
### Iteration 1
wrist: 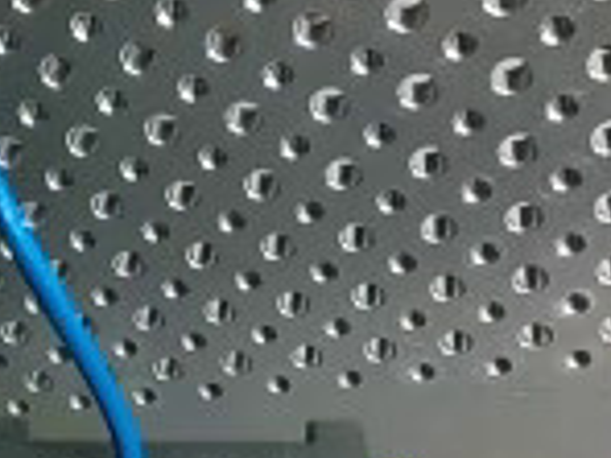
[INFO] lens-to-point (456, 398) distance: 13.9 inches
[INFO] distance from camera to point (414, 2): 10.8 inches
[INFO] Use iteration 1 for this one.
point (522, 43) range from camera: 11.0 inches

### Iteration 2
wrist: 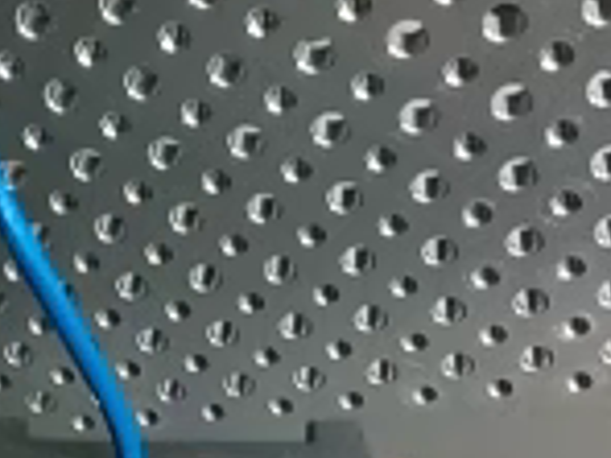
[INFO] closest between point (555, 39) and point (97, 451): point (97, 451)
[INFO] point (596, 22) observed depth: 10.8 inches
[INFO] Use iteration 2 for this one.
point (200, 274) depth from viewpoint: 12.9 inches
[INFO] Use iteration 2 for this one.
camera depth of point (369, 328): 13.1 inches
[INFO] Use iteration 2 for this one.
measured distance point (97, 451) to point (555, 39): 7.2 inches
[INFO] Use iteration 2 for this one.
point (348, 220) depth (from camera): 12.2 inches
